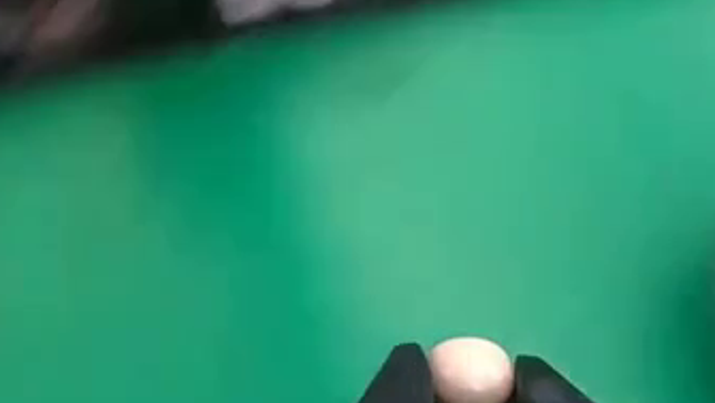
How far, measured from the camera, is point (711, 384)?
0.228 metres

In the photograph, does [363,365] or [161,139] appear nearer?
[363,365]

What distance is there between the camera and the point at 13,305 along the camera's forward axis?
0.847 ft

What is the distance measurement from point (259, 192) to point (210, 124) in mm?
42

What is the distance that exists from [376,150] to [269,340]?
0.093m

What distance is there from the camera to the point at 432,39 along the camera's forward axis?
32.4 cm

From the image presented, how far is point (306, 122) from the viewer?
0.301 metres

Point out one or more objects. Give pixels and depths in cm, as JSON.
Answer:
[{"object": "tiny pale beige skull", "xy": [468, 397], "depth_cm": 9.2}]

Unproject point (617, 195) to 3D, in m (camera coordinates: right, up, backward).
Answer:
(0.105, 0.003, -0.276)

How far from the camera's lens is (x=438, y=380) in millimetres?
95

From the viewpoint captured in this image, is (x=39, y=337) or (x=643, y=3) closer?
(x=39, y=337)

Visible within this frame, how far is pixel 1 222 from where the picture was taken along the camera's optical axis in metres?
0.278

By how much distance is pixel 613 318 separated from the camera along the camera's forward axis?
0.245 m

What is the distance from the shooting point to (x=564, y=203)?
27.5 centimetres

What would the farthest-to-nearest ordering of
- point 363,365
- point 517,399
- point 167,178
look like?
point 167,178, point 363,365, point 517,399

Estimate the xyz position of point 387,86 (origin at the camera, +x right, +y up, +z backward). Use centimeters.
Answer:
(1.4, 5.0, -31.1)

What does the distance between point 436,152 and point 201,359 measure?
0.410 feet

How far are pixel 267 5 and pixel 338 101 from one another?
0.059 m
